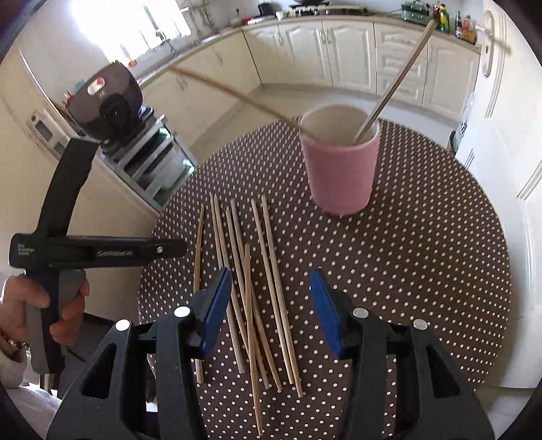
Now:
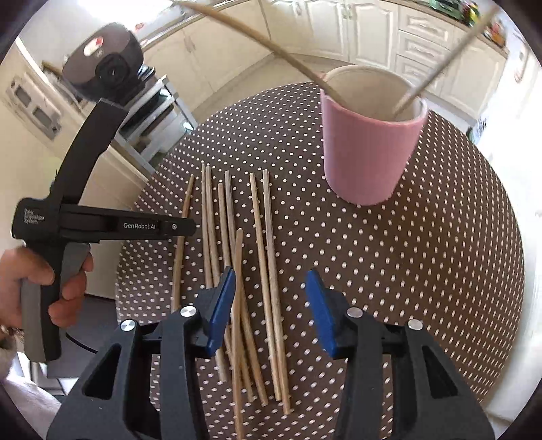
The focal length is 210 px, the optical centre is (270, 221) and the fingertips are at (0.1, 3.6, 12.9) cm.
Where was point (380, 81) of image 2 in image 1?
[344, 115]
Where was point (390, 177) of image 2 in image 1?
[361, 190]
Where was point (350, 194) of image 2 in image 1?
[332, 208]
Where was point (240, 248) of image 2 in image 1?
[248, 259]
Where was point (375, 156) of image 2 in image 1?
[343, 175]
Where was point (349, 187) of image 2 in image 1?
[330, 202]
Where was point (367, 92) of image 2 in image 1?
[334, 126]
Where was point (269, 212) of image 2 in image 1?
[269, 229]
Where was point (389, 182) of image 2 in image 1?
[362, 194]
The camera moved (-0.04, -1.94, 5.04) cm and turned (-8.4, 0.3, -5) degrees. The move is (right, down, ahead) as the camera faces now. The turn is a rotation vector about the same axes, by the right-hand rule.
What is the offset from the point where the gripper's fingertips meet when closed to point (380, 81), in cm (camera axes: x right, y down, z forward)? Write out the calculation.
Match in image 1: (344, 115)
Lens distortion: too large to triangulate
Depth ≈ 12.5 cm
Right of the camera ≈ 9.0 cm
Down from the camera ≈ -11.5 cm
From the fingertips = (right, down, depth) − fingertips = (9.0, -11.5, 12.5) − (0.1, 3.6, 12.9) = (8.9, -15.1, -0.4) cm
Would the fingertips close on that exact spot? no
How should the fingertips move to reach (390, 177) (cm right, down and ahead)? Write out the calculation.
Match in image 1: (361, 190)
Lens distortion: too large to triangulate
Depth ≈ 15.1 cm
Right of the camera ≈ 9.9 cm
Down from the camera ≈ -3.6 cm
From the fingertips = (right, down, depth) − fingertips = (9.9, -3.6, 15.1) − (0.1, 3.6, 12.9) = (9.8, -7.2, 2.2) cm
Would the fingertips close on that exact spot? no
